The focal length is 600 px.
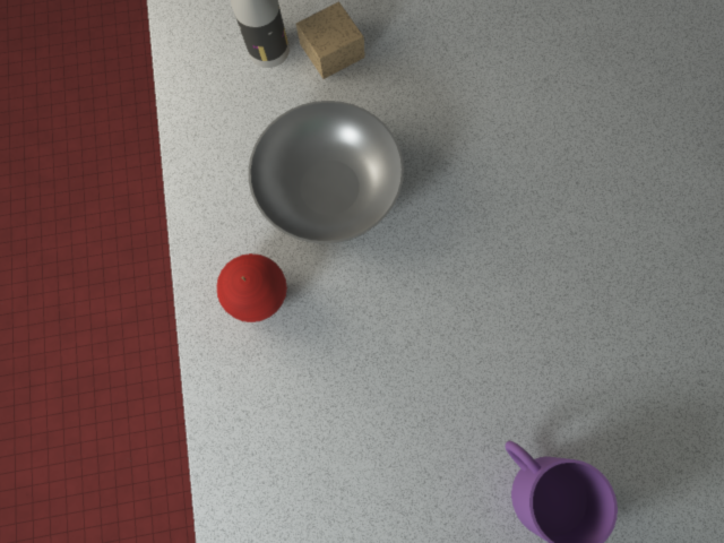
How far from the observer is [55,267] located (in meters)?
1.731

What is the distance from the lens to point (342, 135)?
0.757 meters

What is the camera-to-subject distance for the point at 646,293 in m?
0.709

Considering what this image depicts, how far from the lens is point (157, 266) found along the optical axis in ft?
5.647

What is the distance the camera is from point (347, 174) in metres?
0.758

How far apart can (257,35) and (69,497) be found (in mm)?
1347

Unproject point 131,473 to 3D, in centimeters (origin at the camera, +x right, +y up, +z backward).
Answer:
(-59.6, -52.3, -157.4)

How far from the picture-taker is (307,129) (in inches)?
29.62

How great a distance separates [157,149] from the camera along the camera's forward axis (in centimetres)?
181.9

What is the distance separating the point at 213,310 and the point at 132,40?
1534mm

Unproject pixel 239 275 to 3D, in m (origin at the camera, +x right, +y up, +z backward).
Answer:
(-0.133, -0.004, -0.657)

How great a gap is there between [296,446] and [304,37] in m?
0.504

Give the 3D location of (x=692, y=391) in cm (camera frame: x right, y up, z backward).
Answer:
(38.1, -13.9, -67.6)

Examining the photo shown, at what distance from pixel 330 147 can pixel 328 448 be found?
0.368 m

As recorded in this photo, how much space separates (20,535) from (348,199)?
4.541ft

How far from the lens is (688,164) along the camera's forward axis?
2.463 feet

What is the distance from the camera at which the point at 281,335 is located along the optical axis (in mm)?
711
